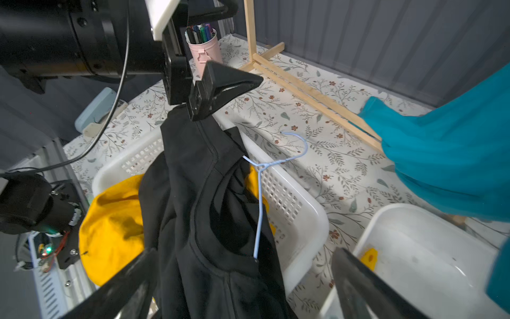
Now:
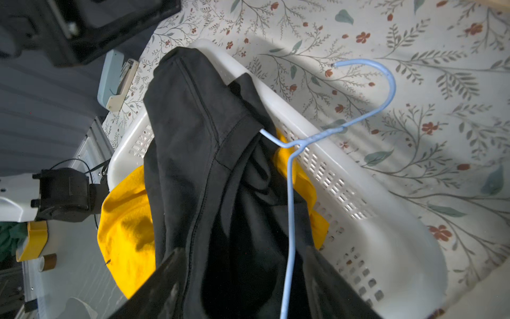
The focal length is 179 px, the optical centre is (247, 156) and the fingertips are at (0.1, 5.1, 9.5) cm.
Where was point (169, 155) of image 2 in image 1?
[179, 162]
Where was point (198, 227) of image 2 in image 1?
[198, 206]
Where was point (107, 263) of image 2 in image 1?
[82, 255]
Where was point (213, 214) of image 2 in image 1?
[209, 200]
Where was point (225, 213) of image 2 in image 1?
[217, 200]
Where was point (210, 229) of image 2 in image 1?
[209, 207]
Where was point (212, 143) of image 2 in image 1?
[213, 158]
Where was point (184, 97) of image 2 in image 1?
[193, 131]
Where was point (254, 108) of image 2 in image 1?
[239, 145]
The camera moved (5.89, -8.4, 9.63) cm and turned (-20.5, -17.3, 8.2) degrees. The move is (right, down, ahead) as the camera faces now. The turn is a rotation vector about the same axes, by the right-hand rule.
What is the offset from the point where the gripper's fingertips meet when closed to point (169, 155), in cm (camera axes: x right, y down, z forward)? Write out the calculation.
Same point in image 1: (179, 162)
Lens distortion: small
Without the rotation = (179, 162) rotated by (20.5, 17.3, -8.2) degrees = (232, 103)
Disparity in x = 232 − 169 = 63 px
Pixels from centre = 232 − 247 = -15 px
Depth = (focal length × move right − pixels from centre × move ahead) ÷ disparity = (179 × 5.89 − (-15) × 9.63) ÷ 63 = (1054.31 − (-144.45)) ÷ 63 = 1198.76 ÷ 63 = 19.0 cm
Right of the camera = (x − centre x) × depth ÷ focal length = (169 − 247) × 19.0 ÷ 179 = -8.3 cm
Down from the camera = (y − centre y) × depth ÷ focal length = (155 − 156) × 19.0 ÷ 179 = -0.1 cm
From the fingertips = (right, down, depth) − fingertips = (-8.3, -0.1, 19.0) − (0.1, 5.1, 9.5) = (-8.4, -5.2, 9.5) cm
Between the fingers? no
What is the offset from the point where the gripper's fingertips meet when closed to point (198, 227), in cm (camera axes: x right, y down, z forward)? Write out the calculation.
Same point in image 1: (198, 206)
Lens distortion: small
Without the rotation = (198, 206) rotated by (20.5, 17.3, -8.2) degrees = (257, 142)
Disparity in y = 142 − 227 = -85 px
Pixels from centre = 142 − 156 = -14 px
Depth = (focal length × move down − pixels from centre × move ahead) ÷ disparity = (179 × (-8.4) − (-14) × 9.63) ÷ (-85) = (-1503.6 − (-134.82)) ÷ (-85) = -1368.78 ÷ (-85) = 16.1 cm
Right of the camera ≈ -4.4 cm
Down from the camera ≈ 5.9 cm
From the fingertips = (right, down, depth) − fingertips = (-4.4, 5.9, 16.1) − (0.1, 5.1, 9.5) = (-4.5, 0.8, 6.6) cm
Between the fingers? no
